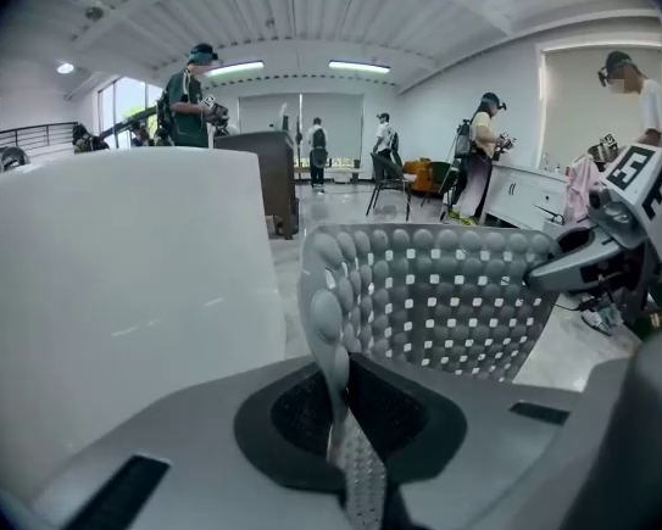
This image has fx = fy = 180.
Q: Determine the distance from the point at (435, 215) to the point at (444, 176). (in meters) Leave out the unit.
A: 0.59
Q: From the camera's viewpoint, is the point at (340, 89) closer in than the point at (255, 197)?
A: No.
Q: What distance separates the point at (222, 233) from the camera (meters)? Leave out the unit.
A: 0.23
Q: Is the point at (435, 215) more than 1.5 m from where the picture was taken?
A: Yes.
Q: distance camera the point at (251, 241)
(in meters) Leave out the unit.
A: 0.35
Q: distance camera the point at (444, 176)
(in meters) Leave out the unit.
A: 2.10
